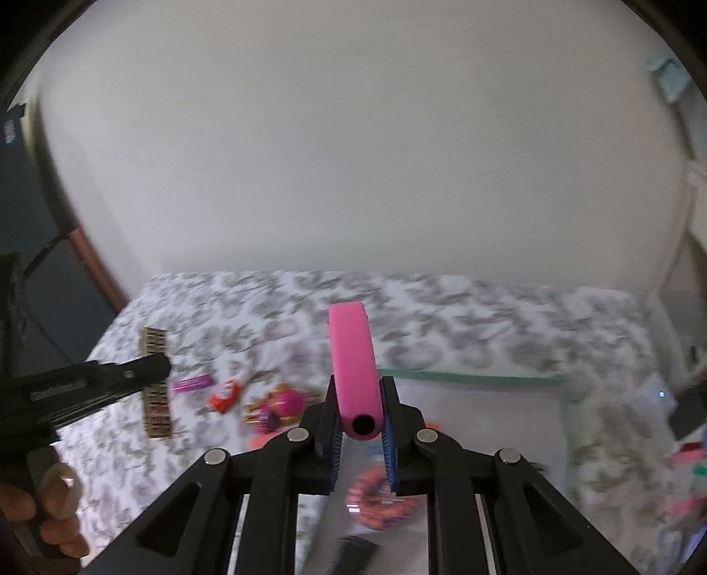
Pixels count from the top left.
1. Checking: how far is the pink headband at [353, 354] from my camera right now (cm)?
9.8 cm
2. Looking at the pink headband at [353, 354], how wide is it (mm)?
16 mm
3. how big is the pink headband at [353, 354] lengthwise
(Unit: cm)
5.5 cm
